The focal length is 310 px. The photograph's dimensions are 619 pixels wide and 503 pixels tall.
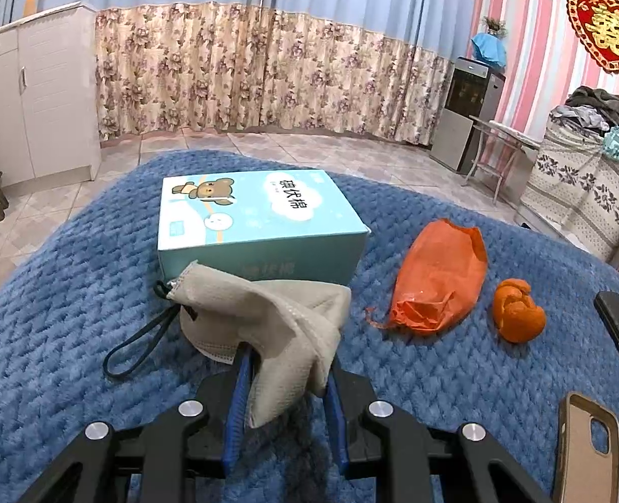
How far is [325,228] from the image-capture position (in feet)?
0.519

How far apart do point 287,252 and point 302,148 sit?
197.5 cm

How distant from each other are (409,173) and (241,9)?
5.197 ft

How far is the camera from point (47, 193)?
1125 millimetres

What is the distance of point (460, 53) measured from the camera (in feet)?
7.146

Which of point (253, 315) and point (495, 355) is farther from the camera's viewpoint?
point (495, 355)

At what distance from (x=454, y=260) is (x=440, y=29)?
9.379ft

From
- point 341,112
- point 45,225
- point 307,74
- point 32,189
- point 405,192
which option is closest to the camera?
point 405,192

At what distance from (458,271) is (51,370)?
0.853 feet

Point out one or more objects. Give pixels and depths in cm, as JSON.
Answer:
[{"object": "grey pouch", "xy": [269, 317], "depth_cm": 9.6}]

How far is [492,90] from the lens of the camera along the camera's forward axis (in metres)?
2.027

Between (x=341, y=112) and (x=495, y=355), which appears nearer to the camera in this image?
(x=495, y=355)

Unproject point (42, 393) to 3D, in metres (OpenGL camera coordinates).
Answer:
(-0.121, -0.063, -0.090)

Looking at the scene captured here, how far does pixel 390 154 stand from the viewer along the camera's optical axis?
232.1 cm

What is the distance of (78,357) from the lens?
11.3 centimetres

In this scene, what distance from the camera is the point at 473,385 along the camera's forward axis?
14.7 centimetres

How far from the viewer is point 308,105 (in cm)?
219.8

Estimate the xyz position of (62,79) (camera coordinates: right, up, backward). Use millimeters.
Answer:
(-1135, 859, -952)
